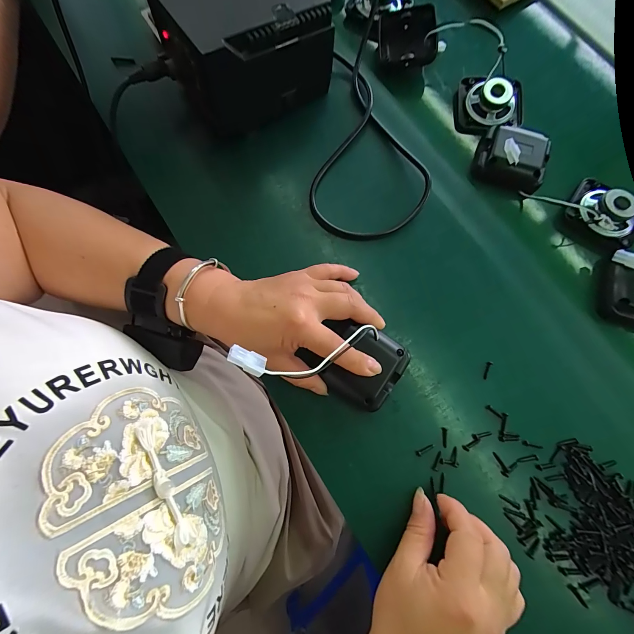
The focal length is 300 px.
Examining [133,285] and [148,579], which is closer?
[148,579]

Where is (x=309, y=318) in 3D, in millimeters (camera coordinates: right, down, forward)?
(-6, 1, 226)

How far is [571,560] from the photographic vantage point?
24.7cm

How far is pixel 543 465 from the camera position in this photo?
263 mm

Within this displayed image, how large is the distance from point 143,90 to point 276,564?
0.563 meters

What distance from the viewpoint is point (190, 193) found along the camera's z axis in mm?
387

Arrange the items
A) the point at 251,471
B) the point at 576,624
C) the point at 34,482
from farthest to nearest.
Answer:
the point at 251,471
the point at 576,624
the point at 34,482

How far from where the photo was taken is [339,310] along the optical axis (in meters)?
0.246

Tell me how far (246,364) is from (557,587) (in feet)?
1.011

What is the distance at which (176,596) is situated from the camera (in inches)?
6.69

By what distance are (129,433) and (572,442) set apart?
0.353m

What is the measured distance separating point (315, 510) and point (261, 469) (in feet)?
0.338

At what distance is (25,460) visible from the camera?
156 mm

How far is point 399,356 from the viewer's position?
25.8 cm

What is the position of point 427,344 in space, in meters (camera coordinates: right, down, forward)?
(0.106, 0.026, 0.290)

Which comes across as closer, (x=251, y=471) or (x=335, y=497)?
(x=335, y=497)

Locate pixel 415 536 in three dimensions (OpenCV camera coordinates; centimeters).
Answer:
(7.5, 16.6, 23.1)

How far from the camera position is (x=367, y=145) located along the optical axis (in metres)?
0.332

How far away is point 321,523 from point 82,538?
30.5cm

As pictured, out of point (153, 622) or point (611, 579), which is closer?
point (153, 622)

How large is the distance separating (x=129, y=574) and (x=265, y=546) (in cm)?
24.8

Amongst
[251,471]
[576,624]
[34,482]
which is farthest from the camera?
[251,471]

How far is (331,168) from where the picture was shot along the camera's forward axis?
1.074 feet
